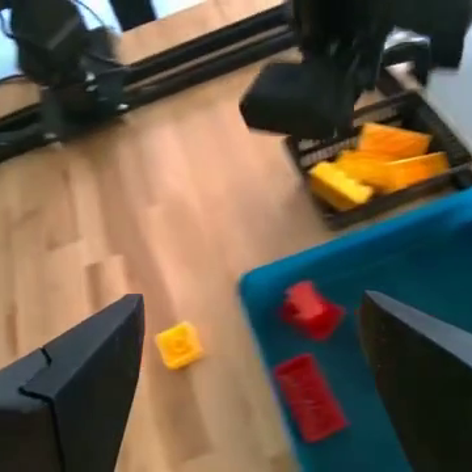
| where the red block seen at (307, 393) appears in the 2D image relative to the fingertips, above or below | below |
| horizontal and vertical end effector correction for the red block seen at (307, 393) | 69 mm right, then 196 mm down |
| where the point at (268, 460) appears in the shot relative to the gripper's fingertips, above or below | below |
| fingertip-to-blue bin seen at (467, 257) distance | 381 mm |
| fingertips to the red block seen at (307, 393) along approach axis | 197 mm |
